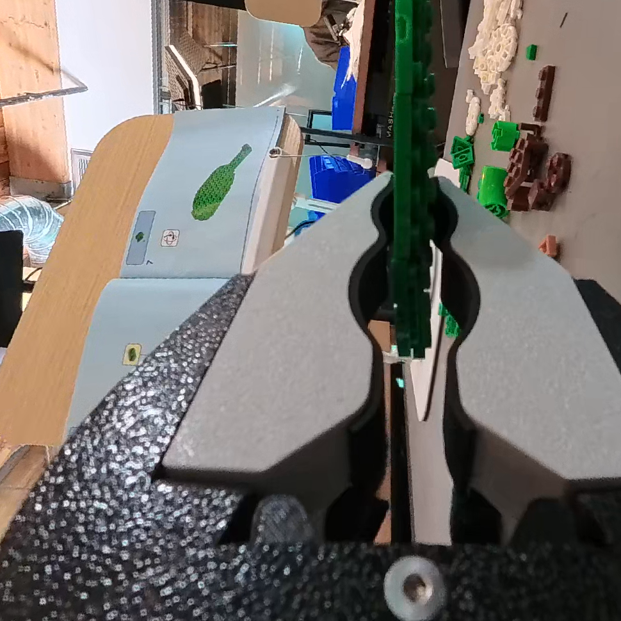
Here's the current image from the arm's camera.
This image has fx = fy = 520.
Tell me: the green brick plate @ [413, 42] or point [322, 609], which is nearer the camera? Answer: point [322, 609]
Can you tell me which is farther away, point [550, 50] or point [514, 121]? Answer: point [514, 121]
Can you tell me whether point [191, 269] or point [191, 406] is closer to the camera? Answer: point [191, 406]
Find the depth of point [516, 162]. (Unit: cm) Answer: 20.6
